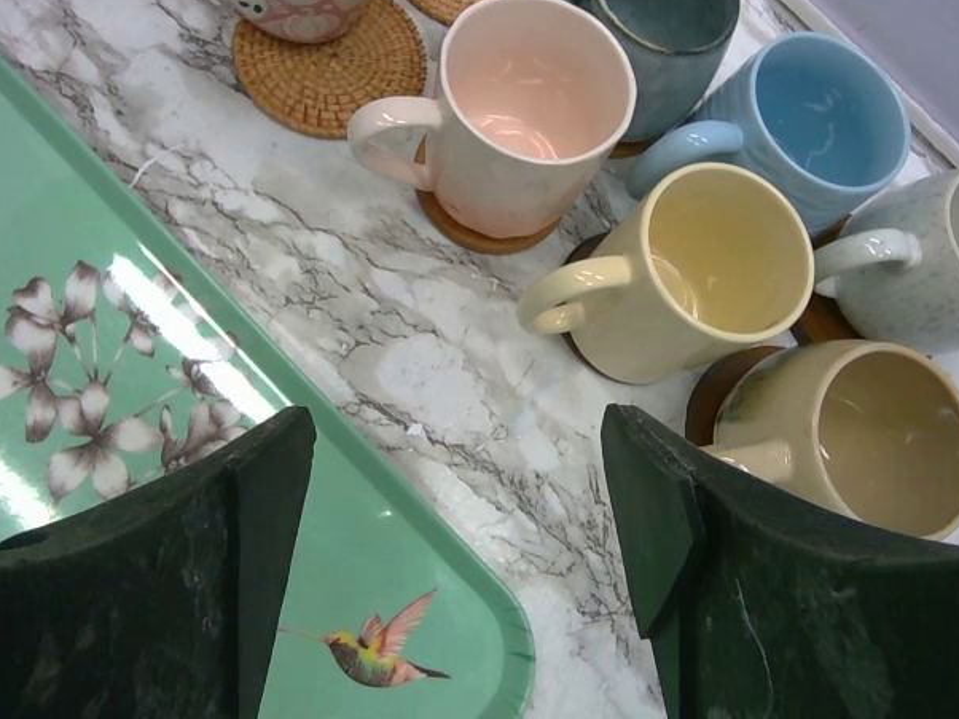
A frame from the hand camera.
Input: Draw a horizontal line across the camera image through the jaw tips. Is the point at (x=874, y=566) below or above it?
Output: In the camera image, the point at (x=874, y=566) is below the jaw tips.
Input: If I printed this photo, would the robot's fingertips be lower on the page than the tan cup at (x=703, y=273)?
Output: Yep.
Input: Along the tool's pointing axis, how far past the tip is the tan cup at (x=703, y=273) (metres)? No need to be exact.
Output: The tan cup at (x=703, y=273) is 0.15 metres ahead.
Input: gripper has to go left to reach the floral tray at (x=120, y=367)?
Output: yep
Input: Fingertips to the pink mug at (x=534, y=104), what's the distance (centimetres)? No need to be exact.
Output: About 23 centimetres from the pink mug at (x=534, y=104).
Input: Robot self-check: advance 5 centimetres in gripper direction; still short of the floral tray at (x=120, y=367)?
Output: yep
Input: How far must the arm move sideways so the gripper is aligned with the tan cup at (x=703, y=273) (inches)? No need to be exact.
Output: Something like 5 inches right.
